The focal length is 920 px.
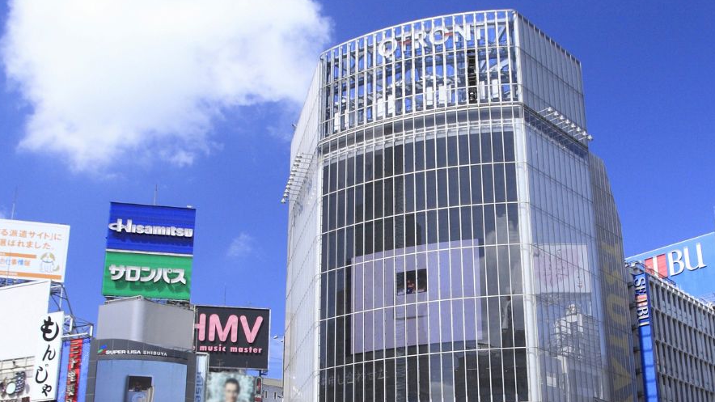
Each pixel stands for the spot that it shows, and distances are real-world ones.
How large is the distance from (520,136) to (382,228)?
10970mm

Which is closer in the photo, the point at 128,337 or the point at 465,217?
the point at 465,217

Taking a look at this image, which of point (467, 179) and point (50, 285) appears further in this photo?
point (50, 285)

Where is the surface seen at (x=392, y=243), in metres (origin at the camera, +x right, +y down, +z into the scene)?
(2.40, 2.70, 60.51)

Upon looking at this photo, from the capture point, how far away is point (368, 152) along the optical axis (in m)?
63.2

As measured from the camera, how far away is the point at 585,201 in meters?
65.1

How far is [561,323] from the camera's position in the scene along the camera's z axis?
59.1 metres

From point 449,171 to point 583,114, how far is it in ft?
45.1

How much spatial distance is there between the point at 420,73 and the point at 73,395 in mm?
33679

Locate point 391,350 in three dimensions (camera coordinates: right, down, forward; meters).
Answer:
(2.29, 9.36, 58.74)

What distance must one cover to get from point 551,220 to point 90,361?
35540 millimetres

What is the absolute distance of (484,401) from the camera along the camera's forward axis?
2198 inches

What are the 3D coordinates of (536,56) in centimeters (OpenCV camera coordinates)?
(1266, -1020, 6349)

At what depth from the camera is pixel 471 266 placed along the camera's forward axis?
191ft

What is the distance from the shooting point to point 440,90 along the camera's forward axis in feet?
203

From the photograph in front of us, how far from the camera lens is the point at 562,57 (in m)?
66.8

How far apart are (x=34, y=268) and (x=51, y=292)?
8938mm

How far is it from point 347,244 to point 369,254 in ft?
6.81

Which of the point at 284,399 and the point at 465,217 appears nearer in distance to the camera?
the point at 465,217

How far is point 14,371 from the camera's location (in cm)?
7171

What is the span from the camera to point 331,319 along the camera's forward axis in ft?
204
